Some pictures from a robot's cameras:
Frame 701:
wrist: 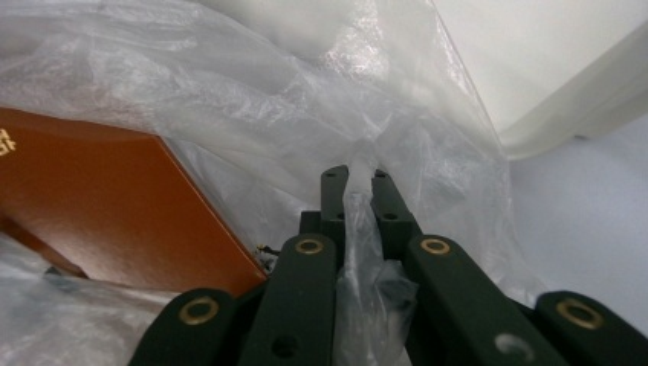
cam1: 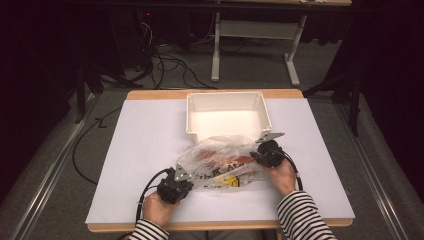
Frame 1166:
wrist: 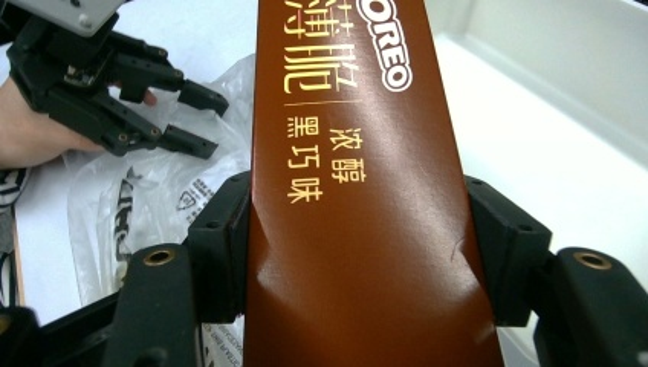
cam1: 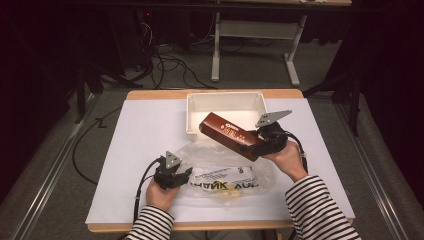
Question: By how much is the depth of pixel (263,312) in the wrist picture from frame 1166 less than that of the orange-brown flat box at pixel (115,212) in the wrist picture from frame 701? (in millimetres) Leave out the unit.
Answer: 26

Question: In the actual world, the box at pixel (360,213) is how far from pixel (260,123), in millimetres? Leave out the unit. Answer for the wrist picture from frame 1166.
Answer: 36

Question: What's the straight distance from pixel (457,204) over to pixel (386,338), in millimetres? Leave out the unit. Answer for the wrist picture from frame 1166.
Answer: 36

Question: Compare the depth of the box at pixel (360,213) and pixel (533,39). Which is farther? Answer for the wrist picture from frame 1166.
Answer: pixel (533,39)

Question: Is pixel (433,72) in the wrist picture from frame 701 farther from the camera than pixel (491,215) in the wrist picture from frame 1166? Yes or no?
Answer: Yes

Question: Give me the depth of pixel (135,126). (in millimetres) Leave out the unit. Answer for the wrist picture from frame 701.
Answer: 117

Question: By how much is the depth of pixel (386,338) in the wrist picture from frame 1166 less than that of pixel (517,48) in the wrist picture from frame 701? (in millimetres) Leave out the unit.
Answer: 75

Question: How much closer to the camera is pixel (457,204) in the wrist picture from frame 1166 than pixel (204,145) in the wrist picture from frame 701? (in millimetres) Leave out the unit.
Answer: 33

